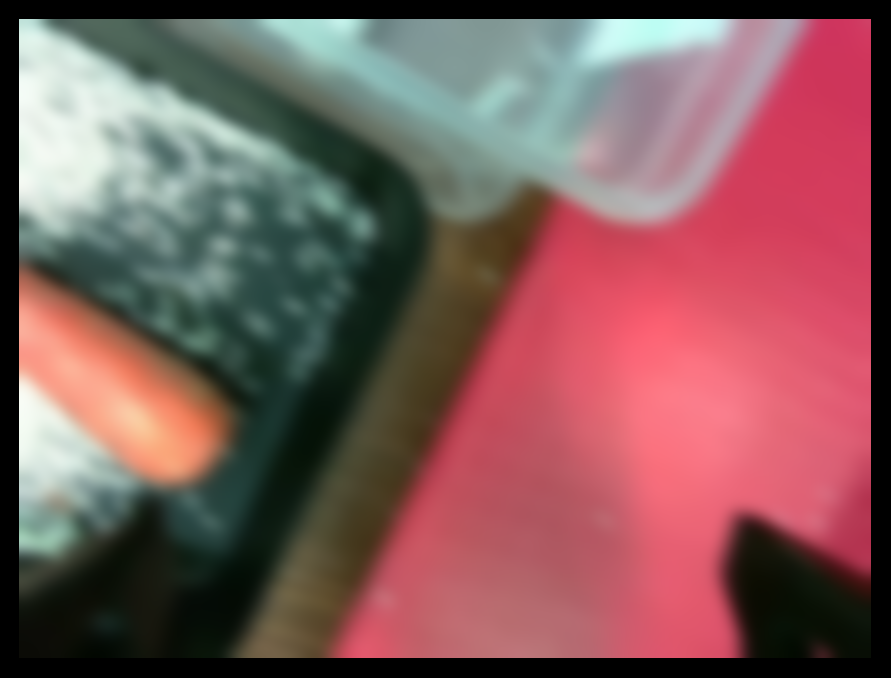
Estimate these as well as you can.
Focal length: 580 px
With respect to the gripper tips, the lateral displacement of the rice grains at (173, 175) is 3.5 in left.
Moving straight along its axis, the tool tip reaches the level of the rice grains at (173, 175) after 4.6 in.
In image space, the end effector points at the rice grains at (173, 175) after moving up.
